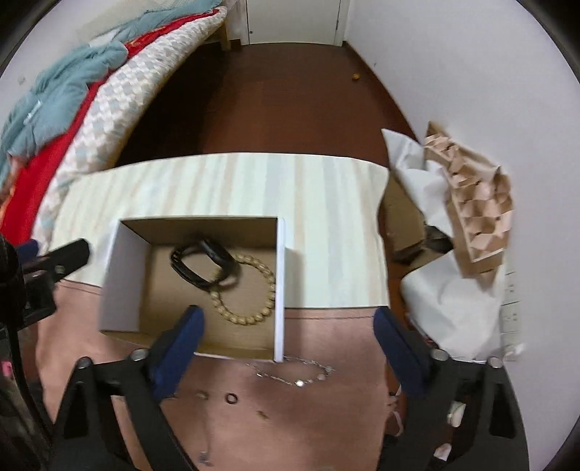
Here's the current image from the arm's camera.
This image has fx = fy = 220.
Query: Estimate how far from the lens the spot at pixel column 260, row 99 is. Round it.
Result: Close to 102 centimetres.
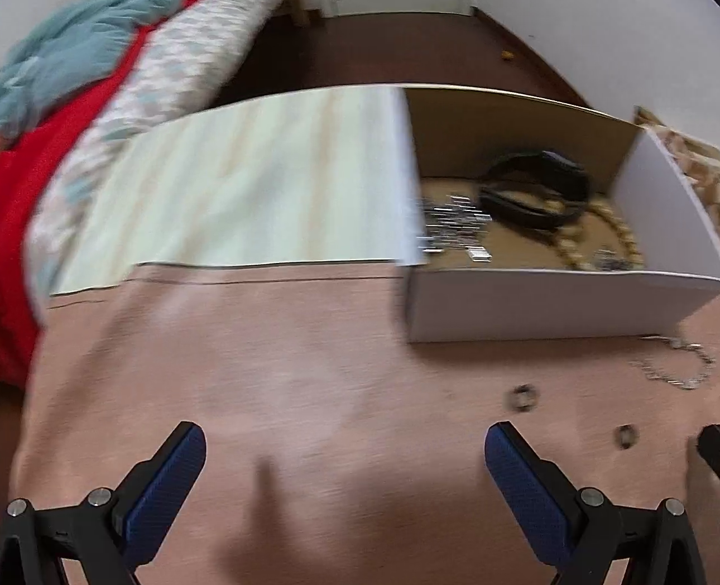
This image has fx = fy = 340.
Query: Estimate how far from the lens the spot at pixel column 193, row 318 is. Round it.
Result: Close to 18 centimetres.
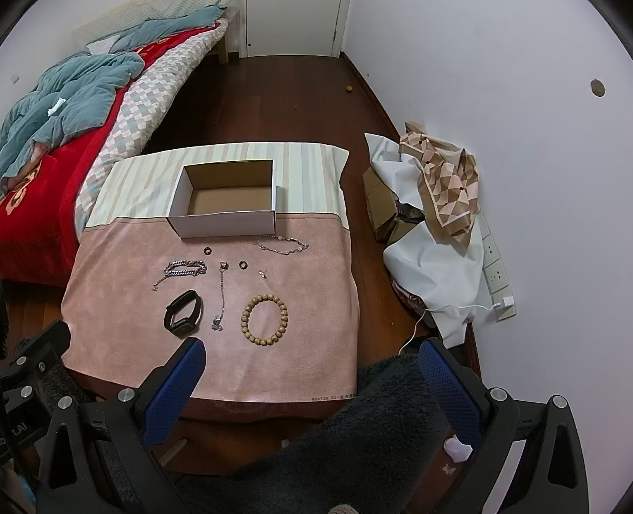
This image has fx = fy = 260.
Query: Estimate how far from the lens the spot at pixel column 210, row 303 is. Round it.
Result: Close to 38 centimetres.
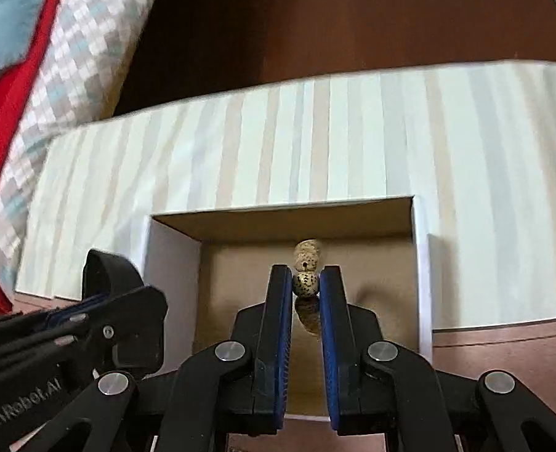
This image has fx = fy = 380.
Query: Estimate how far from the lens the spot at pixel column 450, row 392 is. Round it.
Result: Close to 7 centimetres.
